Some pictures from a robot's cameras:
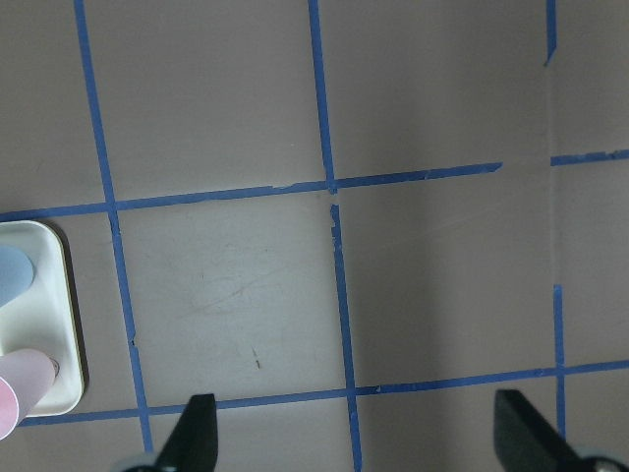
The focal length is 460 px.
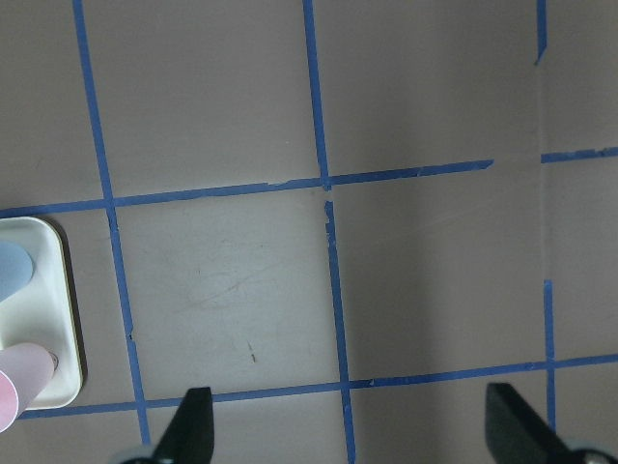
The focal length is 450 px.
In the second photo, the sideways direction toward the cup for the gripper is left.
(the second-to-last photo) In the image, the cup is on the left.
